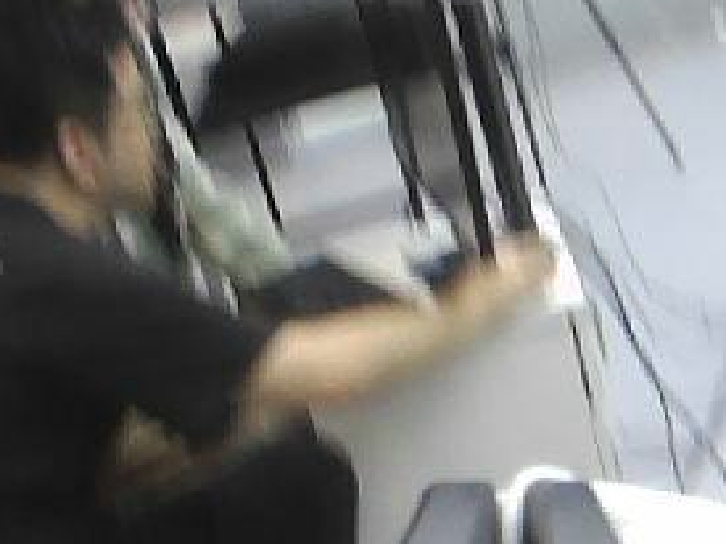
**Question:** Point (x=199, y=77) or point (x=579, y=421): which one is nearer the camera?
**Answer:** point (x=579, y=421)

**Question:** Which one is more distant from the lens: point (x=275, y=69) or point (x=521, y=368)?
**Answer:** point (x=275, y=69)

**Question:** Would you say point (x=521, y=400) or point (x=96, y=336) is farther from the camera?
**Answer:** point (x=521, y=400)

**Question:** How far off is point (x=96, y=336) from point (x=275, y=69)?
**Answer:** ~5 feet

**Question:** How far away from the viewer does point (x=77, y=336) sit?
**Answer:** ~4 feet

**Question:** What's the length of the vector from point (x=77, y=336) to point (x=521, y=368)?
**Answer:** ~3 feet

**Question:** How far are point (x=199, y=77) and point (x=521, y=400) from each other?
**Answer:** ~3 feet

